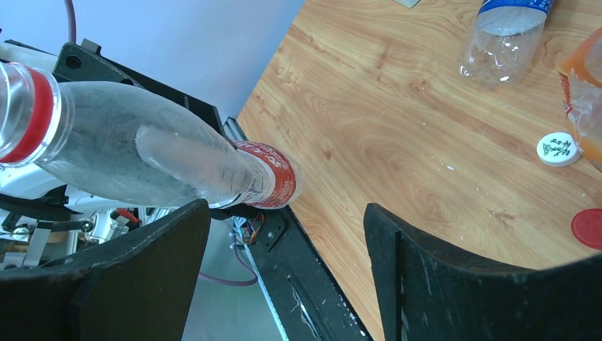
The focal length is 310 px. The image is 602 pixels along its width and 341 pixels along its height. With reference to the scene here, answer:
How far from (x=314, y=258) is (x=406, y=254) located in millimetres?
389

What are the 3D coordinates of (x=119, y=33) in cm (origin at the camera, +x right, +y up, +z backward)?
(-35.2, 26.8, -59.6)

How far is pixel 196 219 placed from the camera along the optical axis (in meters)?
0.13

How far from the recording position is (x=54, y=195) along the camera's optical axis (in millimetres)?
469

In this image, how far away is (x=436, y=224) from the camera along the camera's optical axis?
34.3cm

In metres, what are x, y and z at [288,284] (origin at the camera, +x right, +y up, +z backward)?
(-0.015, -0.183, -0.482)

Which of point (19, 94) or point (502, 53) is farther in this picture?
point (502, 53)

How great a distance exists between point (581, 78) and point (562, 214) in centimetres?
14.7

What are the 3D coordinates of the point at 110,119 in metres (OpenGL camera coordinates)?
(-0.067, 0.018, -0.108)

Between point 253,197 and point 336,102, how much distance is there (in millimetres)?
375

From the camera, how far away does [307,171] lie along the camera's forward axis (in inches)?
20.73

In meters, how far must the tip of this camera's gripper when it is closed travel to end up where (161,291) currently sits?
0.07

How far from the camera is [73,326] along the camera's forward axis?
2.46 inches

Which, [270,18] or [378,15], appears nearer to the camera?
[378,15]

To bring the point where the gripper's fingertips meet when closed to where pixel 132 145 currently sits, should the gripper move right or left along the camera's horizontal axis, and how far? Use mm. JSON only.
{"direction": "left", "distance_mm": 56}

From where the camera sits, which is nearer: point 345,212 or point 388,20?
point 345,212

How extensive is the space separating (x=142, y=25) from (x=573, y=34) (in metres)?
0.68

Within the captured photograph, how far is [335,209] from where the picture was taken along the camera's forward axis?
457 mm

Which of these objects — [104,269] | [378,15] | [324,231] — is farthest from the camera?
[378,15]

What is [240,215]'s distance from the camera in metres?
0.56

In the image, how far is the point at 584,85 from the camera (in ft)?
0.64

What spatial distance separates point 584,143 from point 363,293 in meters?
0.27

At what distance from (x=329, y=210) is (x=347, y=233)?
0.05 meters

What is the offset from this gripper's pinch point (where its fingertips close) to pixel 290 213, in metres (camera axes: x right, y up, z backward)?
(-0.007, -0.059, -0.380)

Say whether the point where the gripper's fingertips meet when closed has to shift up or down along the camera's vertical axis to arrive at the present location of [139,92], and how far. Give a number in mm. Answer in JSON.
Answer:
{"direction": "up", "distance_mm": 49}

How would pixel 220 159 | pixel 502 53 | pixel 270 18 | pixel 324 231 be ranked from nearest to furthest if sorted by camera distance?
pixel 220 159
pixel 502 53
pixel 324 231
pixel 270 18

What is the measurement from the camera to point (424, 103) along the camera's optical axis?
0.39 m
